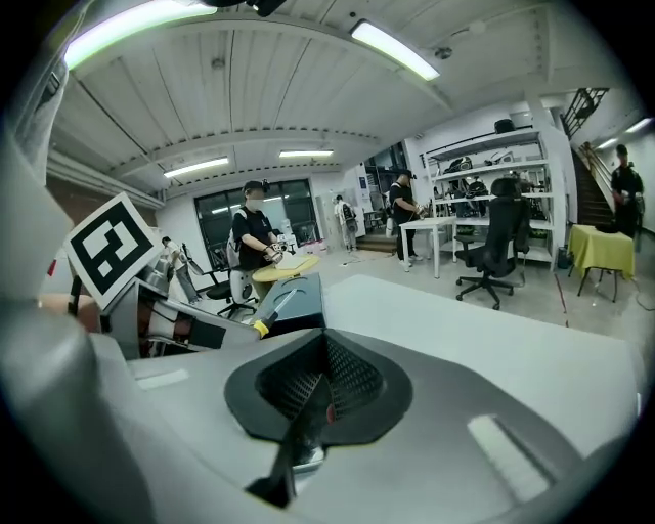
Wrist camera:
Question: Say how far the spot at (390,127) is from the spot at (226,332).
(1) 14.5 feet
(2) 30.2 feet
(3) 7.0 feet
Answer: (1)

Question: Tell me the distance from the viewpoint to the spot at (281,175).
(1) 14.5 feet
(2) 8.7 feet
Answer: (1)

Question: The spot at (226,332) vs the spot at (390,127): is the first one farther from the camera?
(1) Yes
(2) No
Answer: (2)

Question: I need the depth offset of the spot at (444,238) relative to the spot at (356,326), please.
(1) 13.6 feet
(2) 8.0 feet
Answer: (2)

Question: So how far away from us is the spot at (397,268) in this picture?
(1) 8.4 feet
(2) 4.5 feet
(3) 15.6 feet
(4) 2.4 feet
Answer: (1)

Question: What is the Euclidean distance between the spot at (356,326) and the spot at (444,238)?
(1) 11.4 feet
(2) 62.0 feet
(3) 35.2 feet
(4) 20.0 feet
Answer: (1)

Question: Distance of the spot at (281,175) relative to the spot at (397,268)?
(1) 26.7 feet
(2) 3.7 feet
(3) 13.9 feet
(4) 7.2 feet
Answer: (3)

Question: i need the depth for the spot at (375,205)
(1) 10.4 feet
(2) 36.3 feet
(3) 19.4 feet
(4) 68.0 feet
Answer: (3)

